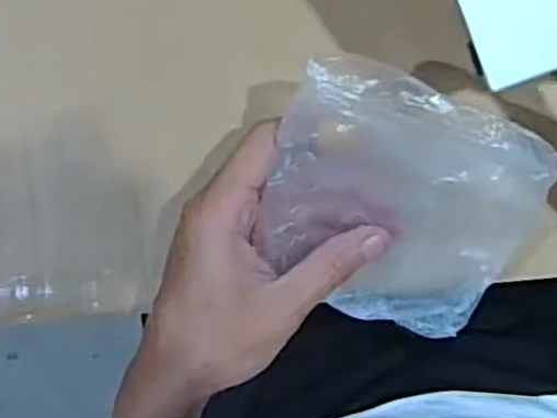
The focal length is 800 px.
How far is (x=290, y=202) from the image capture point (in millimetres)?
366

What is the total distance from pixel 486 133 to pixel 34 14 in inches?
9.74

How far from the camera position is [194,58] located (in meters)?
0.423

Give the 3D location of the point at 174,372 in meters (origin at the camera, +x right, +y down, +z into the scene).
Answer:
(-0.046, 0.072, 0.352)

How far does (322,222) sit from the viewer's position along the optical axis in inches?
14.70

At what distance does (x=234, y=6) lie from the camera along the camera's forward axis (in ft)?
1.369

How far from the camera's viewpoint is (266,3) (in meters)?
0.414

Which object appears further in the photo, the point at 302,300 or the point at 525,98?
the point at 525,98

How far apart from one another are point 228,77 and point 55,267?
13.8cm

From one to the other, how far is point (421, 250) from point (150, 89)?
0.167 metres

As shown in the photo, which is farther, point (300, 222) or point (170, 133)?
point (170, 133)

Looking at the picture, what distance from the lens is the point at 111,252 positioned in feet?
1.402

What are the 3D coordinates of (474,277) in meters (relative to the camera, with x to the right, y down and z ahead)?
(0.092, 0.032, 0.381)

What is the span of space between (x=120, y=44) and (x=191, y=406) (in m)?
0.195

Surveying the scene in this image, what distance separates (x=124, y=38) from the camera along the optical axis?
0.427 m

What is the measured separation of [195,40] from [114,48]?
1.77 inches

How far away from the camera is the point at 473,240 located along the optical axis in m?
0.371

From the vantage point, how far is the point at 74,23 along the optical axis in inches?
16.86

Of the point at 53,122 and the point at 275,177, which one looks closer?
the point at 275,177

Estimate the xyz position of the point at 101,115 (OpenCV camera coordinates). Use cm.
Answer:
(-9.6, -5.1, 43.1)

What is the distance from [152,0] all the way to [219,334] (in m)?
0.185
